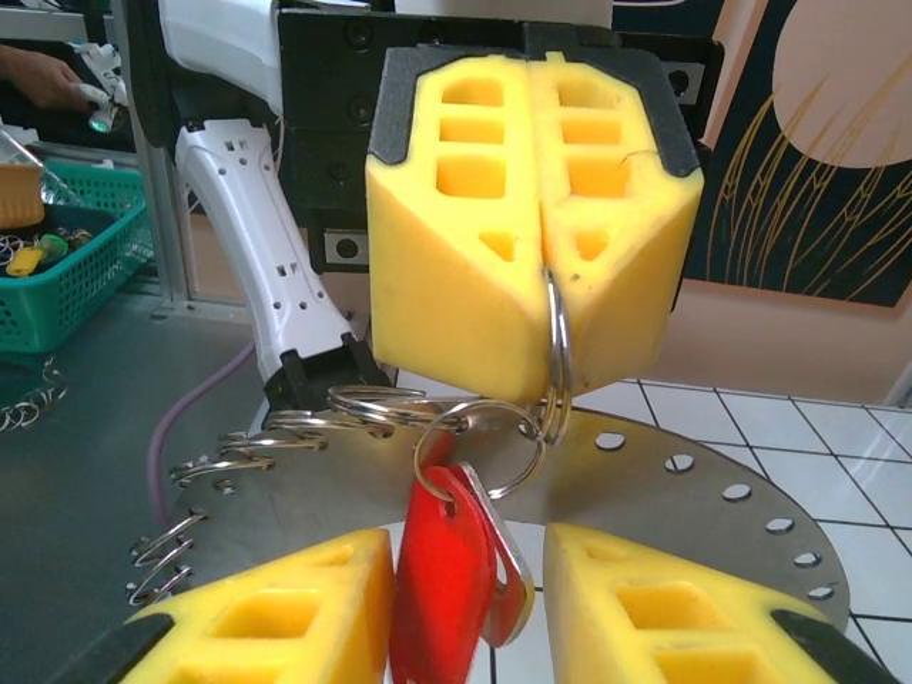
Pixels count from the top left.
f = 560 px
[request] From the tips of the fingers, how far is it to the red key located at column 445, row 577?
[reply] 0.4 in
